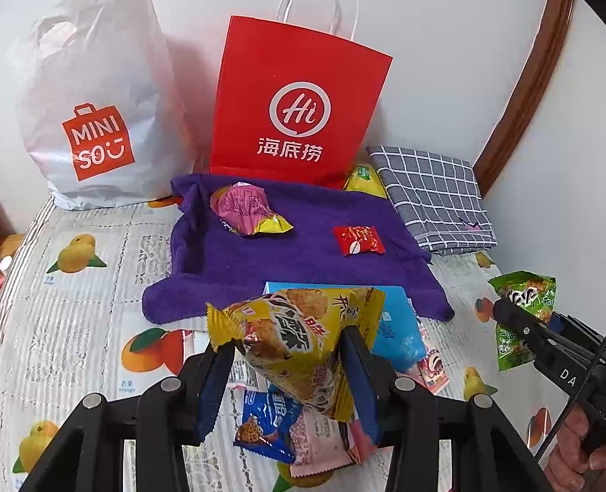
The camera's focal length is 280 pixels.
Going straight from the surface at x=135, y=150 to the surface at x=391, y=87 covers 45 cm.
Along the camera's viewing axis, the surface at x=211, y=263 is 31 cm out.
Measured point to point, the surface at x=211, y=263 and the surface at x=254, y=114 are 20 cm apart.
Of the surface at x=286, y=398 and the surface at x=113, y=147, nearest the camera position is the surface at x=286, y=398.
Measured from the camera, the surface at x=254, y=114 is 33 cm away.
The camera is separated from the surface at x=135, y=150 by 28 cm.
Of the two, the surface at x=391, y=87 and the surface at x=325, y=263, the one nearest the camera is the surface at x=325, y=263.
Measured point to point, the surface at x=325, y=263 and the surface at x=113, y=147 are 31 cm apart.
